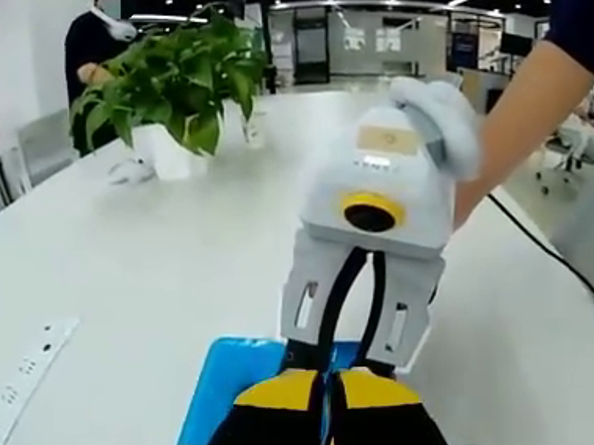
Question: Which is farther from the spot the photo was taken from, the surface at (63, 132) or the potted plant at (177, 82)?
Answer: The surface at (63, 132)

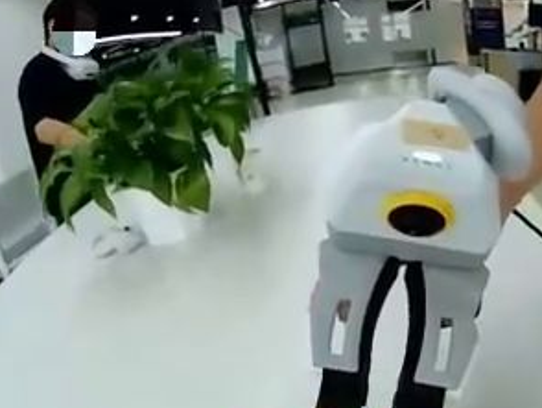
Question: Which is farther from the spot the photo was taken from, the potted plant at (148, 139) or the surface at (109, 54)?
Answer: The surface at (109, 54)

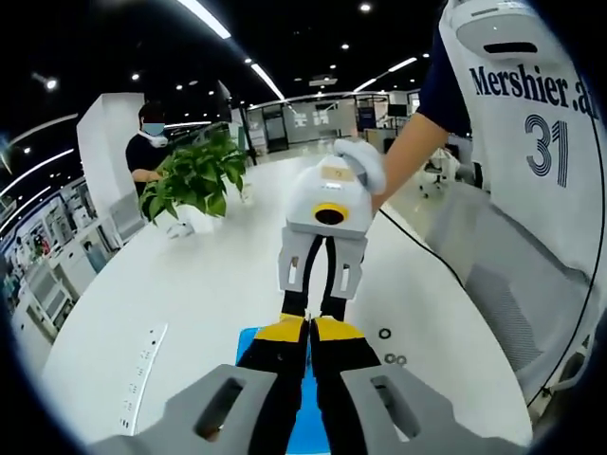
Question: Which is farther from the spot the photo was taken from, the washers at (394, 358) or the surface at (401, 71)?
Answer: The surface at (401, 71)

